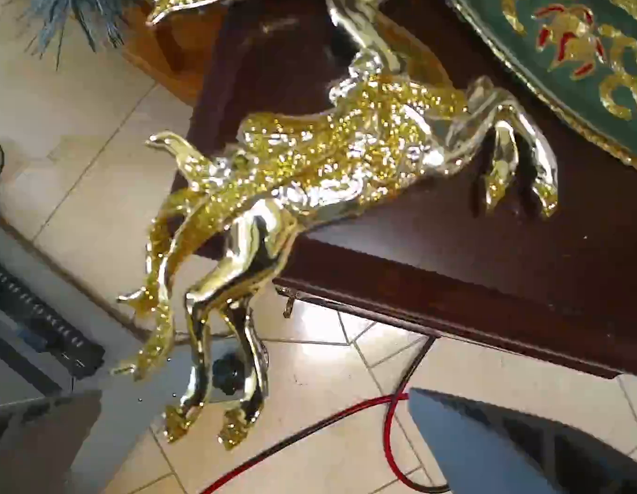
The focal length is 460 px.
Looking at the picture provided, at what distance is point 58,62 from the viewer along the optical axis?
84.2 centimetres

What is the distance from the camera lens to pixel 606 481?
0.066 meters

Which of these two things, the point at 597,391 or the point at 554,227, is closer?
the point at 554,227

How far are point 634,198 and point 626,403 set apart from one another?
2.946 ft

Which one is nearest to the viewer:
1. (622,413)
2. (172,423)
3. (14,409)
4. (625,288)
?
(14,409)

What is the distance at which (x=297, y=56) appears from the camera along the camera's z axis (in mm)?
137

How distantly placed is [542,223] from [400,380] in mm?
718

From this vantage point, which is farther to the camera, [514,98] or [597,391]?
[597,391]

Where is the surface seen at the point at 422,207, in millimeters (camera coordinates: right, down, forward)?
(30, -11, 134)

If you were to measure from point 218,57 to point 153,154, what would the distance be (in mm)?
757

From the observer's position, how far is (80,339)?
26.49 inches

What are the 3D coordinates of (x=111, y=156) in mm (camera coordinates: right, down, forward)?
(-388, -178, 826)

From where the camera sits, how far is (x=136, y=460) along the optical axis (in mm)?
766

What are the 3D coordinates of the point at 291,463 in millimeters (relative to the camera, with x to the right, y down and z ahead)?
(-42, 384, 783)

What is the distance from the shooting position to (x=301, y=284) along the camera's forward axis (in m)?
0.132

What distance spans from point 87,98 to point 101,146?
10.6 cm

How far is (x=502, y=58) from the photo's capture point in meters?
0.137

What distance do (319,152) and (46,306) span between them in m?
0.725

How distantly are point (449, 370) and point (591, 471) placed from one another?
79.3cm

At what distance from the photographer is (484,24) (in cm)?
13.7

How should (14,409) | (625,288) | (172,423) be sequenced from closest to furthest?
(14,409) < (172,423) < (625,288)

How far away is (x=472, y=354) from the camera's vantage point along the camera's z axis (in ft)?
2.699

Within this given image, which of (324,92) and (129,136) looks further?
(129,136)
